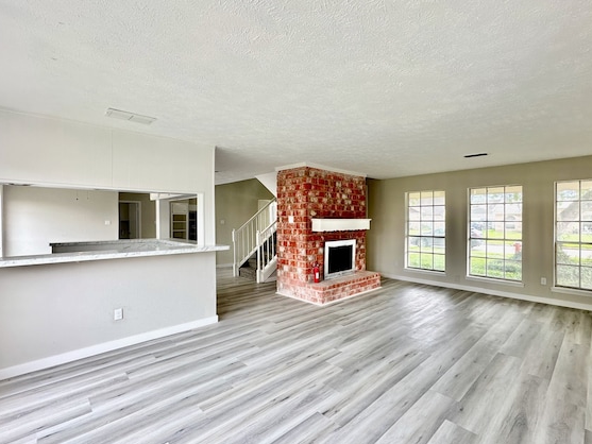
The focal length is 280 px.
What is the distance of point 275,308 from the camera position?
4583 mm

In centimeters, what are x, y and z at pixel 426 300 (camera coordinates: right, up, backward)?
(239, -144, -506)

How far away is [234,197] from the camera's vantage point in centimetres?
932

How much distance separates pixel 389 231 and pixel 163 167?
5.38 m

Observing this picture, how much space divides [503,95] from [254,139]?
2.58 meters

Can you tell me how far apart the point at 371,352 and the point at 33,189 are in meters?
7.16

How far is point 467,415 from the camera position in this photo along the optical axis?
6.71ft

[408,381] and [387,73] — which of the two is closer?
[387,73]

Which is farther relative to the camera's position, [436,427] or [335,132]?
[335,132]

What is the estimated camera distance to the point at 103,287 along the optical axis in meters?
3.12

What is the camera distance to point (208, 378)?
8.38 ft

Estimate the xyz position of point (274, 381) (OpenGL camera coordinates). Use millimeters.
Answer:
(-187, -1444, -2494)

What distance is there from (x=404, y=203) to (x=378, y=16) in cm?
576

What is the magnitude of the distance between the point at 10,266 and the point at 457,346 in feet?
15.0

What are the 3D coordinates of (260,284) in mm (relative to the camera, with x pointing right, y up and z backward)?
(-797, -1448, -6462)

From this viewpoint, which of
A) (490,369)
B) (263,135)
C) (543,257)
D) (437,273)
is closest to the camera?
(490,369)

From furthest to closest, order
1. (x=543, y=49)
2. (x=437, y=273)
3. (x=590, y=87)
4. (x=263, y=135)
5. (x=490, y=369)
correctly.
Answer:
(x=437, y=273)
(x=263, y=135)
(x=490, y=369)
(x=590, y=87)
(x=543, y=49)

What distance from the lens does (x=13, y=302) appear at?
2.67 m

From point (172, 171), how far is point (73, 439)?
107 inches

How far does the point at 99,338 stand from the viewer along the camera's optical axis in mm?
3075

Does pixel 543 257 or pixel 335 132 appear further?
pixel 543 257

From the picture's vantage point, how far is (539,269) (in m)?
4.92

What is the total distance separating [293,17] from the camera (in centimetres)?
146
